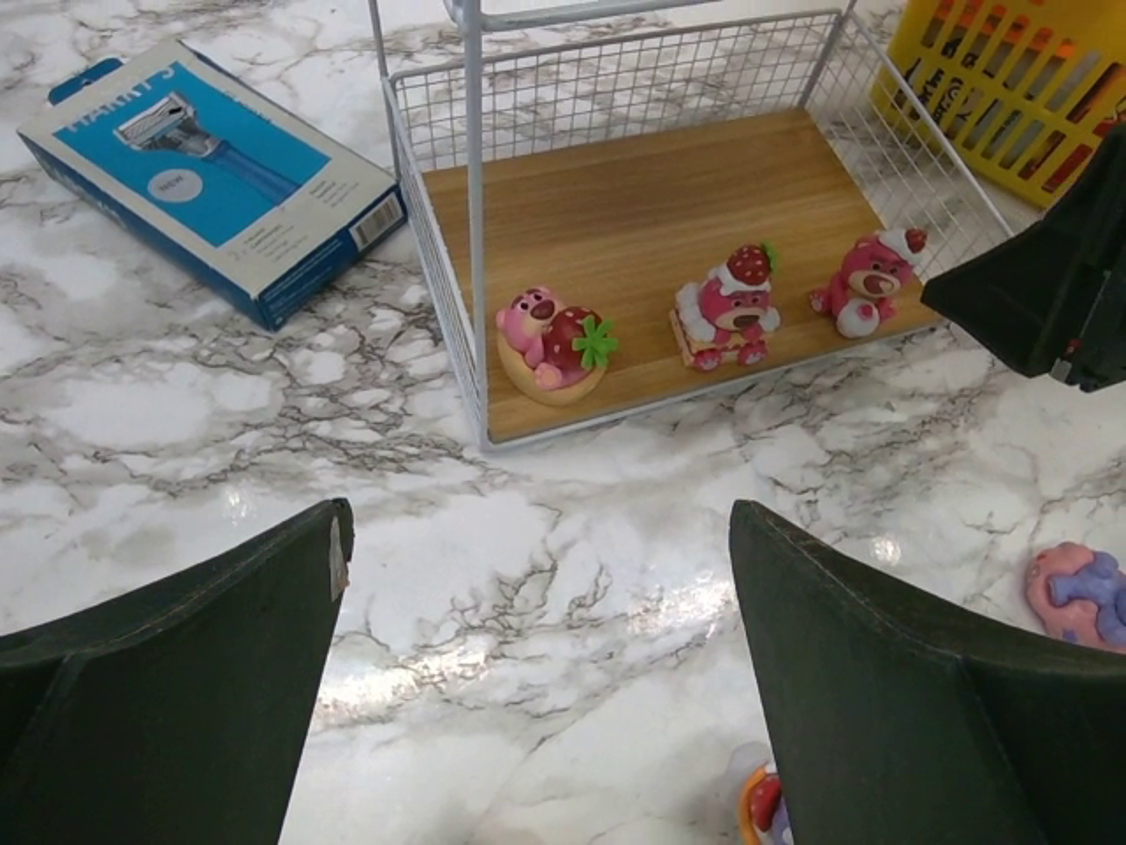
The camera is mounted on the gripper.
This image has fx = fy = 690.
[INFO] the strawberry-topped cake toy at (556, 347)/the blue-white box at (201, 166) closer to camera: strawberry-topped cake toy
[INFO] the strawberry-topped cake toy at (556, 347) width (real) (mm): 62
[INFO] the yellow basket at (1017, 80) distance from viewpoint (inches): 16.8
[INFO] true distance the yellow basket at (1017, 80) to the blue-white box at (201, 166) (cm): 50.1
